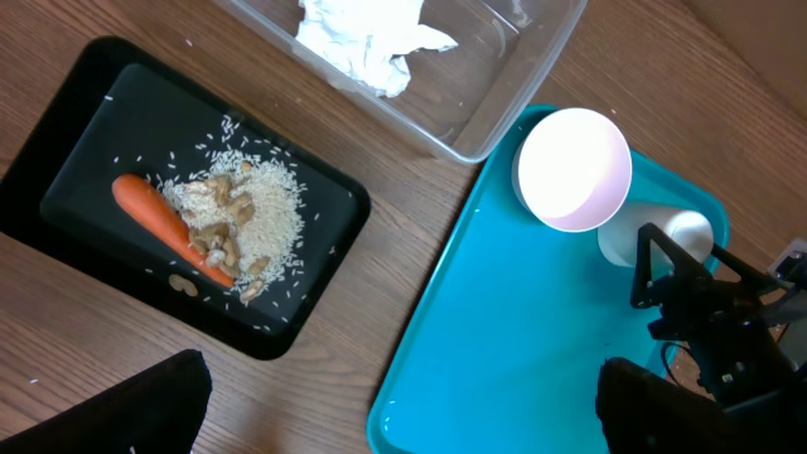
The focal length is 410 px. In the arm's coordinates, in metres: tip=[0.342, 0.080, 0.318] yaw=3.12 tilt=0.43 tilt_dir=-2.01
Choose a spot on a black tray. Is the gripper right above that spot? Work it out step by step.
Black tray: pixel (130, 112)
Spot straight below the gripper: (345, 241)
Offset right in the image ≈ -0.195 m
Offset up in the image ≈ 0.119 m
Image right, in the arm's axes = (cos(yaw), sin(yaw)) = (cos(3.12), sin(3.12)) = (-1.000, 0.022)
Image up, in the arm's axes = (-sin(yaw), cos(yaw)) = (-0.022, -1.000)
Move = offset right × image right + offset up × image up = -0.195 × (-1.000, 0.022) + 0.119 × (-0.022, -1.000) = (0.192, -0.123) m
Goal = tip + move = (0.342, 0.080) + (0.192, -0.123) = (0.534, -0.043) m
Length of the move = √(0.192² + (-0.123)²) = 0.228 m
Lined up (within 0.02 m)? 0.228 ≥ 0.02, so no
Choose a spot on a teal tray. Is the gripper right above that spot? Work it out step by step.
Teal tray: pixel (525, 315)
Spot straight below the gripper: (345, 241)
Offset right in the image ≈ 0.197 m
Offset up in the image ≈ -0.084 m
Image right, in the arm's axes = (cos(yaw), sin(yaw)) = (cos(3.12), sin(3.12)) = (-1.000, 0.022)
Image up, in the arm's axes = (-sin(yaw), cos(yaw)) = (-0.022, -1.000)
Move = offset right × image right + offset up × image up = 0.197 × (-1.000, 0.022) + (-0.084) × (-0.022, -1.000) = (-0.195, 0.088) m
Goal = tip + move = (0.342, 0.080) + (-0.195, 0.088) = (0.147, 0.168) m
Length of the move = √((-0.195)² + 0.088²) = 0.214 m
Lined up (within 0.02 m)? 0.214 ≥ 0.02, so no
